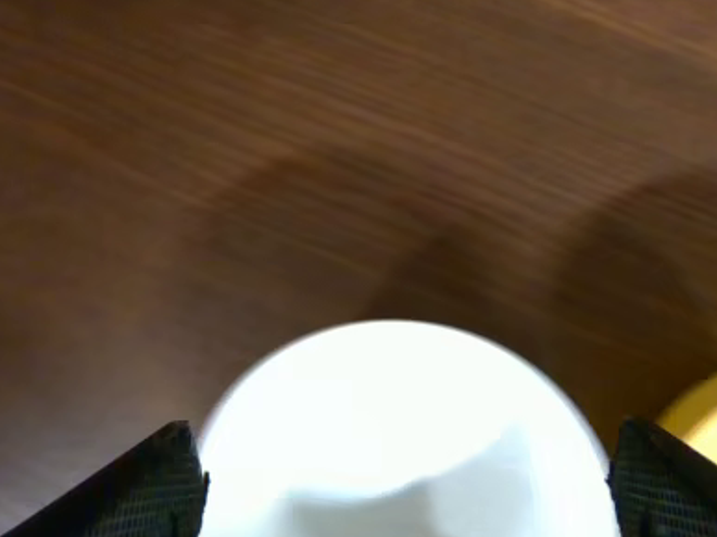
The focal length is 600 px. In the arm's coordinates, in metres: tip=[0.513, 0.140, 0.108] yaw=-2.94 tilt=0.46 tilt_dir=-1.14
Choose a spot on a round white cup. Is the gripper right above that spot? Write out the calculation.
Round white cup: at (404, 458)
Spot straight below the gripper: (438, 359)
Error right in the picture ≈ -0.014 m
Error up in the picture ≈ -0.044 m
Picture right, in the arm's axes = (cos(yaw), sin(yaw)) = (cos(-2.94), sin(-2.94)) = (-0.980, -0.200)
Picture up, in the arm's axes = (-sin(yaw), cos(yaw)) = (0.200, -0.980)
Move = error right · picture right + error up · picture up = -0.014 · (-0.980, -0.200) + (-0.044) · (0.200, -0.980) = (0.005, 0.046) m
New position = tip + move = (0.513, 0.140) + (0.005, 0.046) = (0.518, 0.186) m
Length of the move = √(0.005² + 0.046²) = 0.046 m
Lined up (within 0.02 m)? 0.046 ≥ 0.02, so no
